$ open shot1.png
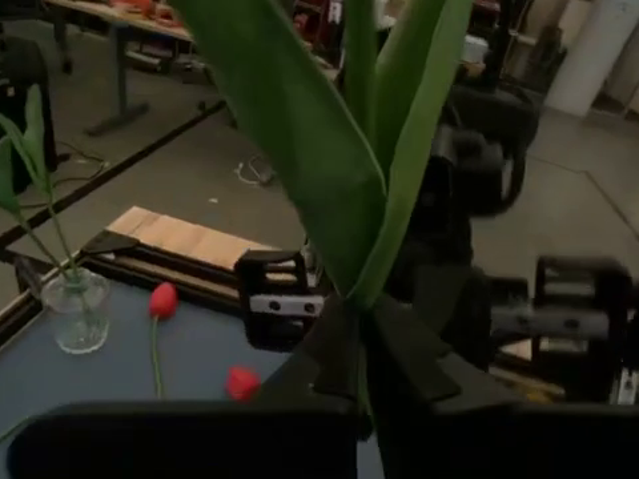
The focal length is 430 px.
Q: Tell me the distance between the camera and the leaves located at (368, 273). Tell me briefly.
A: It's 0.10 m away.
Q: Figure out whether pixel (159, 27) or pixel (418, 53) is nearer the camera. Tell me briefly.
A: Pixel (418, 53) is closer to the camera.
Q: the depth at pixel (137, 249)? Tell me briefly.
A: Maybe 0.66 m.
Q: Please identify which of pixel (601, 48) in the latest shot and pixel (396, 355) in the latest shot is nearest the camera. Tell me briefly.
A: Pixel (396, 355) in the latest shot is in front.
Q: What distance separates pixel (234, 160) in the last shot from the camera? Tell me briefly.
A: I'd estimate 2.99 m.
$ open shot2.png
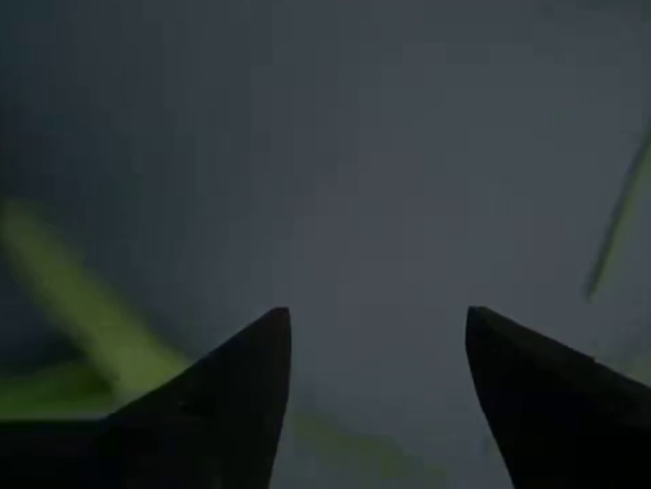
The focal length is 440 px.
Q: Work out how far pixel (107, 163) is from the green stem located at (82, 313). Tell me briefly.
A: 0.05 m or so.
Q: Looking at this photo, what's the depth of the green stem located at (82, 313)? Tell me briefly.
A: Roughly 0.15 m.
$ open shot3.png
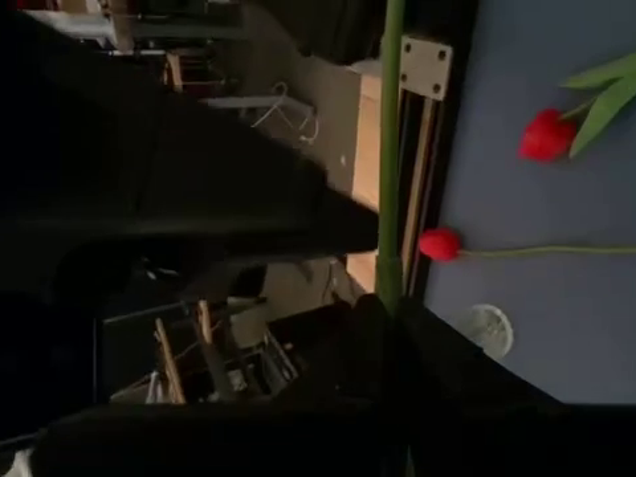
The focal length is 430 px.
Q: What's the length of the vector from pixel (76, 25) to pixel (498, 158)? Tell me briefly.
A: It comes to 2.36 m.
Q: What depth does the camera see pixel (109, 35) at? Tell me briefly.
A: The camera is 2.14 m from pixel (109, 35).
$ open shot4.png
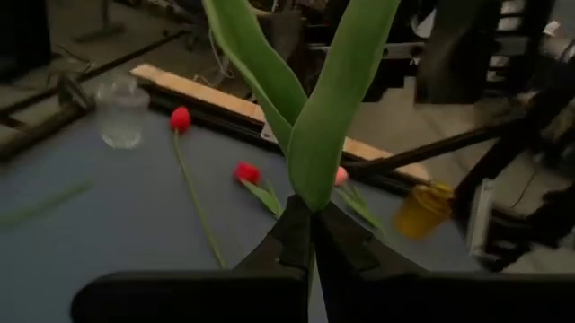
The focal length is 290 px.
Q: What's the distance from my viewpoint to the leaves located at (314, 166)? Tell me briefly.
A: Its depth is about 0.10 m.
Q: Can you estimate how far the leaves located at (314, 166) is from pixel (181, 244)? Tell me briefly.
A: I get 0.30 m.
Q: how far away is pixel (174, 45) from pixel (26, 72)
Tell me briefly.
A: It comes to 1.51 m.
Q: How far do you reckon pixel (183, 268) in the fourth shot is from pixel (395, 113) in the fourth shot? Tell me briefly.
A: I get 4.11 m.
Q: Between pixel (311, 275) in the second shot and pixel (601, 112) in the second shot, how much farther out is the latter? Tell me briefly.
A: Pixel (601, 112) in the second shot is 0.05 m farther back.
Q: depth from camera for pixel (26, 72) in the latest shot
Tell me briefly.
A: Estimated at 1.90 m.
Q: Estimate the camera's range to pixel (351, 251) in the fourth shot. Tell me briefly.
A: Roughly 0.07 m from the viewpoint.
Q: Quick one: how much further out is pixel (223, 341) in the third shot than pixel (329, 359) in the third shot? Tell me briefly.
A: Roughly 4.07 m farther from the camera.
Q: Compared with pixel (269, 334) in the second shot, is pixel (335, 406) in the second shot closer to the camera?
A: No
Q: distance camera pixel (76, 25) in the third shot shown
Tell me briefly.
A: I'd estimate 2.13 m.
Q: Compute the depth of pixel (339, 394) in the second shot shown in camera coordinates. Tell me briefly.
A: It's about 0.22 m away.
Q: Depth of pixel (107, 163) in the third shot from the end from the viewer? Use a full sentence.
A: Pixel (107, 163) in the third shot from the end sits about 0.13 m away.
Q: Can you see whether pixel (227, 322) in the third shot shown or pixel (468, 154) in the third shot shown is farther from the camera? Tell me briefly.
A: Pixel (227, 322) in the third shot shown is more distant.
